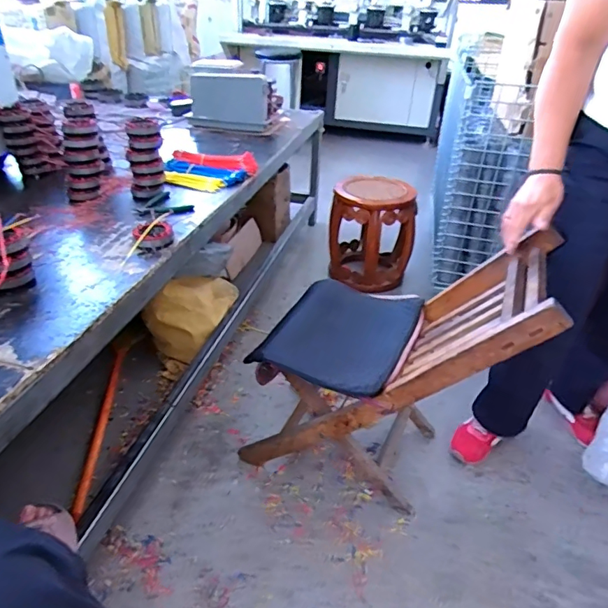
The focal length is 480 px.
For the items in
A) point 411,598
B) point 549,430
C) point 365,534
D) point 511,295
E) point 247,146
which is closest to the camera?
point 511,295

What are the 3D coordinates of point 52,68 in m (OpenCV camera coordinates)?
(-1.121, -1.053, 2.089)

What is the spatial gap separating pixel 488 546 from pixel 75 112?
1.436 meters

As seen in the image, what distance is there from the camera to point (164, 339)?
4.798ft

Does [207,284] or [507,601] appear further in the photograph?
[207,284]

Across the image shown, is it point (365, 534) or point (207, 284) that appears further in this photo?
point (207, 284)

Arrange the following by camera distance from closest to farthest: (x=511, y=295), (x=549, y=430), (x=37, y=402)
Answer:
(x=37, y=402) < (x=511, y=295) < (x=549, y=430)

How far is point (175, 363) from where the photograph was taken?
1471mm

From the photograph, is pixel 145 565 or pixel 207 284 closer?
pixel 145 565

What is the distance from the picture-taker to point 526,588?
1.008m

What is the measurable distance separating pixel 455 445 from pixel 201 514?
655mm

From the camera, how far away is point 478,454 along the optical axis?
1.260 m

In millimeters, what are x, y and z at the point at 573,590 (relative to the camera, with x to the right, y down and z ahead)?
(541, 574, 1016)

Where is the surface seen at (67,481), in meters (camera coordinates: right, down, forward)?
(-0.690, 0.515, 1.413)

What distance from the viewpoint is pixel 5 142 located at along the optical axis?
128.3cm

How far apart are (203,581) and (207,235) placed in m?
0.749

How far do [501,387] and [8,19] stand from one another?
2486mm

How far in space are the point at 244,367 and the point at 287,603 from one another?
672 millimetres

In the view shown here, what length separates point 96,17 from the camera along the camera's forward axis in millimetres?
2343

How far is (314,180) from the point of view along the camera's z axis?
223.8cm

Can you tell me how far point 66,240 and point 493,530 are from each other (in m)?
1.139

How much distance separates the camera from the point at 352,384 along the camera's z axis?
3.130 ft

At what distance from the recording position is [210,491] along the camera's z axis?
1167mm
